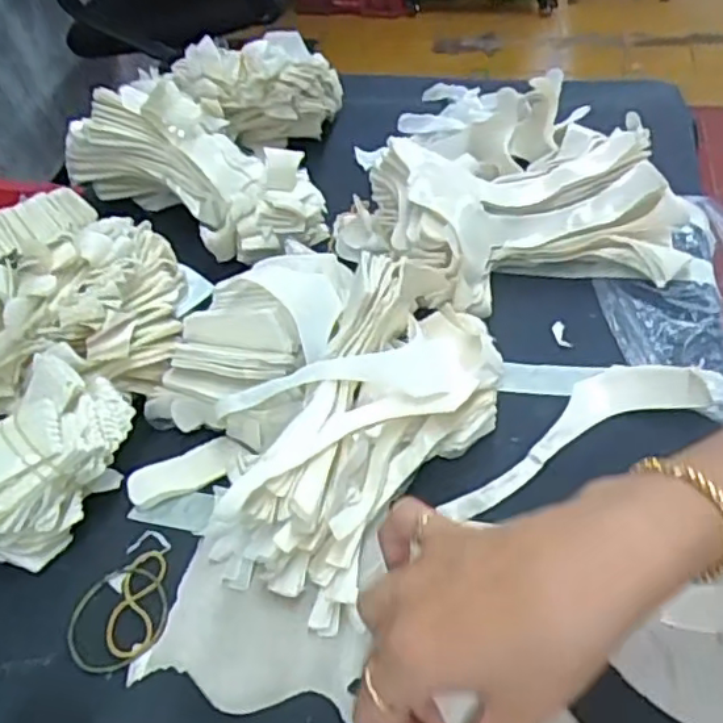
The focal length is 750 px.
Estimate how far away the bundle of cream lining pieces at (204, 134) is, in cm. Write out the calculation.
Edge pixels: (66, 136), (321, 136)
True size ≈ 20.4 cm
Size in the image = 321 - 66 = 255 px
Depth = focal length · true size / size in the image = 750 · 20.4 / 255 = 60.0 cm
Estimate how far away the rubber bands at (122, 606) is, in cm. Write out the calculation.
Edge pixels: (163, 551), (80, 669)
True size ≈ 7.3 cm
Size in the image = √((163 - 80)² + (669 - 551)²) = 144 px
Depth = focal length · true size / size in the image = 750 · 7.3 / 144 = 38.0 cm
